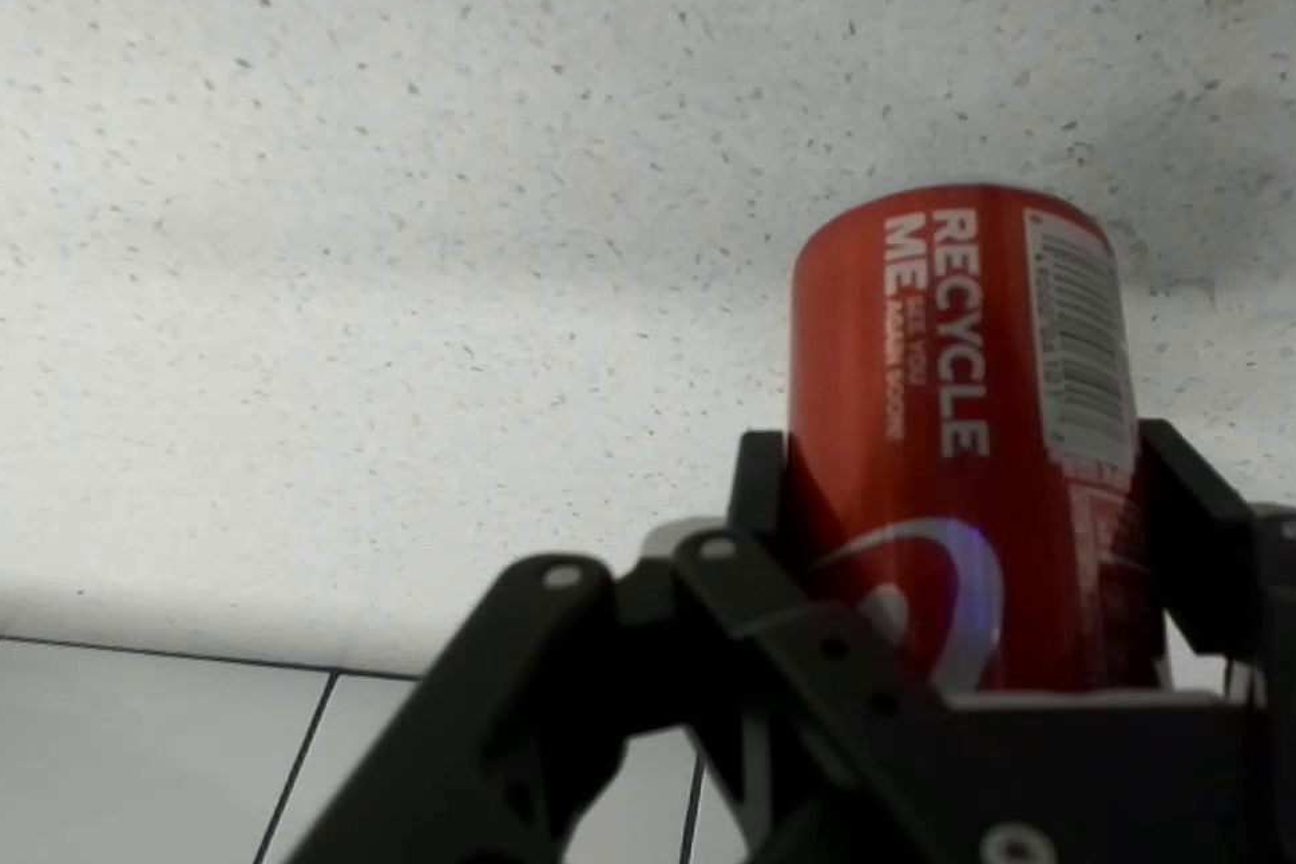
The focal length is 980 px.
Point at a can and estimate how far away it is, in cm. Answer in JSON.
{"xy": [963, 434], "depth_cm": 13.2}
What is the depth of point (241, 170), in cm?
24.9
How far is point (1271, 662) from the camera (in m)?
0.09
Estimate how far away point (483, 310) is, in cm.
28.1
